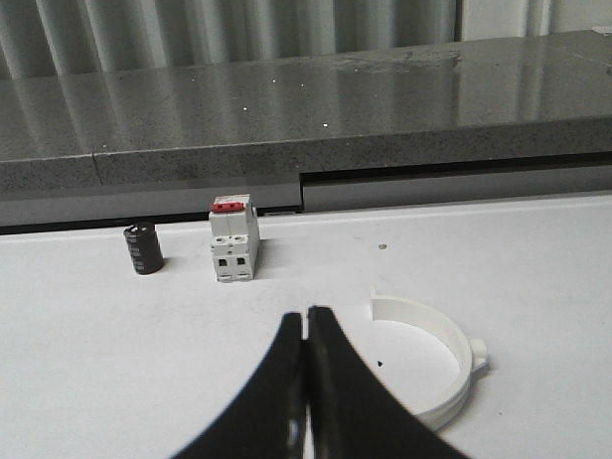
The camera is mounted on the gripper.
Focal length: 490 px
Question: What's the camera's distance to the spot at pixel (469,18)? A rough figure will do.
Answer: 97 centimetres

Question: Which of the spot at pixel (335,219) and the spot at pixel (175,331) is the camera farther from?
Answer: the spot at pixel (335,219)

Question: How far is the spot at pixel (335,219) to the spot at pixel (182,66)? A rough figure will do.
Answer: 62 centimetres

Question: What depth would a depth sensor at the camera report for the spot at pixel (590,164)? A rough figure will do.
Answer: 56 centimetres

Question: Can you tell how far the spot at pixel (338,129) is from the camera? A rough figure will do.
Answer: 55 centimetres

